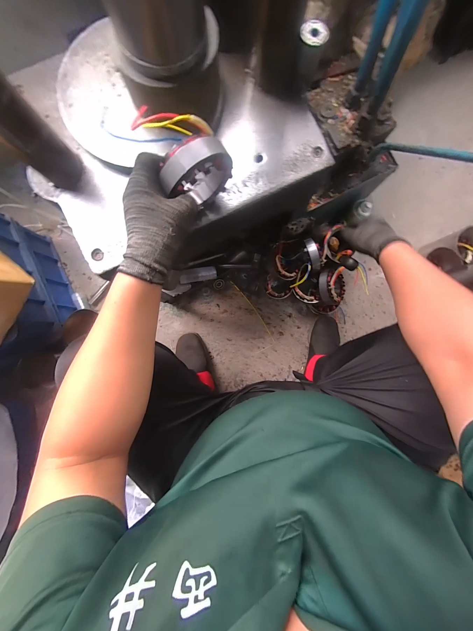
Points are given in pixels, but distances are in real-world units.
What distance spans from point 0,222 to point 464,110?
63.25 inches

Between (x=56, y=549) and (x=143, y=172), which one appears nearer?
(x=56, y=549)

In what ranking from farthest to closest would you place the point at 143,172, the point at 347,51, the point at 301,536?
the point at 347,51 > the point at 143,172 > the point at 301,536

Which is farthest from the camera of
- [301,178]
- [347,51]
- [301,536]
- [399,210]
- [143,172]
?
[399,210]

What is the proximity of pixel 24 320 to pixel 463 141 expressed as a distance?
5.315 ft

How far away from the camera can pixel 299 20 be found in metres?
0.330

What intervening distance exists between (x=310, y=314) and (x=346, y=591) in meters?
0.727

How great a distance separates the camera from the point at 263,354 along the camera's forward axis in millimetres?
820

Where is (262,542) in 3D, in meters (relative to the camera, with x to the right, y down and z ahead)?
(0.023, 0.199, 0.202)

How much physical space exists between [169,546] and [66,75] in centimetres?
65.3

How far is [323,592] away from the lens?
0.154 meters

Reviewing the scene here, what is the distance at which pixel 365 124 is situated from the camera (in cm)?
47.9

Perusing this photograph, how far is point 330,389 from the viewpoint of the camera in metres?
0.472

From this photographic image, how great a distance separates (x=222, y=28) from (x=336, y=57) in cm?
28.8

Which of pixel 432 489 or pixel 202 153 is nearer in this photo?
pixel 432 489

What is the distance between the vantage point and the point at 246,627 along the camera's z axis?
0.139 meters

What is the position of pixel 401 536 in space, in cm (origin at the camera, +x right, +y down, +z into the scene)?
(12.1, 16.1, 16.9)

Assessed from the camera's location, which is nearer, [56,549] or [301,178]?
[56,549]

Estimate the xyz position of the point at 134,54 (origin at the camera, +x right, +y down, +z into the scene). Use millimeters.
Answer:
(-128, -328, 290)

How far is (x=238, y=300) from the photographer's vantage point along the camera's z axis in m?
0.827

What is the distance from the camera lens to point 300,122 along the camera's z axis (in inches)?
15.92

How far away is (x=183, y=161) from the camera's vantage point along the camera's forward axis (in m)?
0.276

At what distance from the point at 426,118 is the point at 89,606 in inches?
55.91
